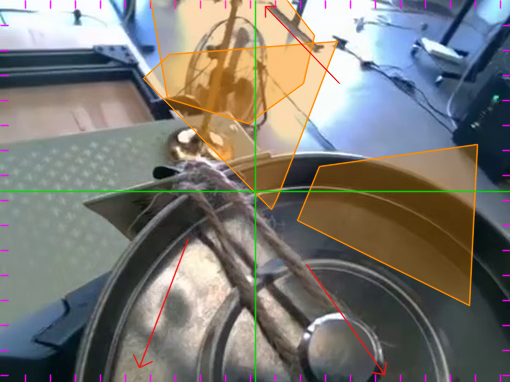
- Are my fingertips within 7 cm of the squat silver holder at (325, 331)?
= Yep.
